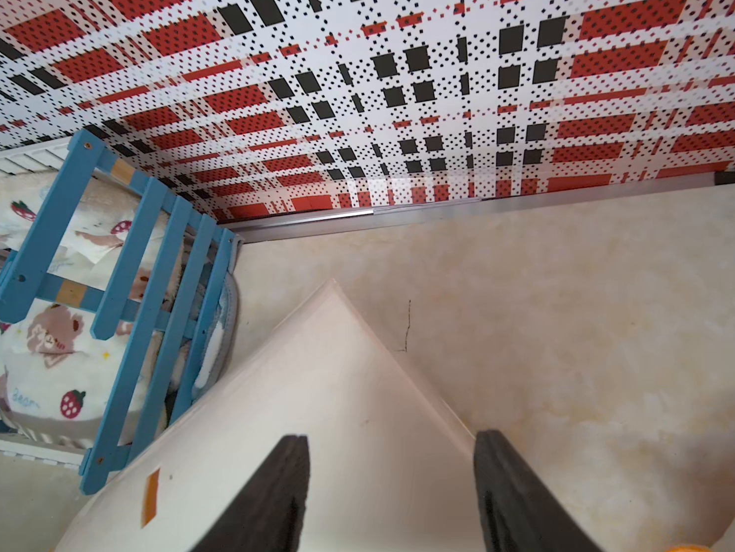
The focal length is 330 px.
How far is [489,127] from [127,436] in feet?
1.611

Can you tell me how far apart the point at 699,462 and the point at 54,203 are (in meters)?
0.585

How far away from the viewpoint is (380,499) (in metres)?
0.109

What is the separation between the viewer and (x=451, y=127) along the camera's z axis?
0.357 meters

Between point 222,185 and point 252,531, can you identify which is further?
point 222,185

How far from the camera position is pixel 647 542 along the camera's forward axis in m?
0.255

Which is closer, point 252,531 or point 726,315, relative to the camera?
point 252,531

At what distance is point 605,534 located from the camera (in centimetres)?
26.6

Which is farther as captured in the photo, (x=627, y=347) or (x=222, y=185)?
(x=222, y=185)

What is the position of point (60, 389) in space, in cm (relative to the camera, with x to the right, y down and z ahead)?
(-34.3, 11.8, 39.9)

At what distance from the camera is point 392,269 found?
417 millimetres

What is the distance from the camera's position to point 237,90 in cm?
34.8

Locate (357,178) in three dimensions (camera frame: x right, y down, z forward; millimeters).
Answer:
(-12, -127, 464)

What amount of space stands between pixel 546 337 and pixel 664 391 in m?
0.102

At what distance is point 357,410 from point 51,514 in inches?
22.22

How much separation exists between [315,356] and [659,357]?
331 mm

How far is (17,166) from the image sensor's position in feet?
1.205

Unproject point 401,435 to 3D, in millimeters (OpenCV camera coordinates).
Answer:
(12, 51, 116)

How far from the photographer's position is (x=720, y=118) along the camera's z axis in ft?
0.967

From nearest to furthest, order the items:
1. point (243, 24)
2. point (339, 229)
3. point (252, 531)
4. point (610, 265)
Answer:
point (252, 531) < point (243, 24) < point (610, 265) < point (339, 229)

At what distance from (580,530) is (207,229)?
486 millimetres

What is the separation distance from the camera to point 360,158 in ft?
1.395

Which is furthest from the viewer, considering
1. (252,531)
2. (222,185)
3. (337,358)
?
(222,185)
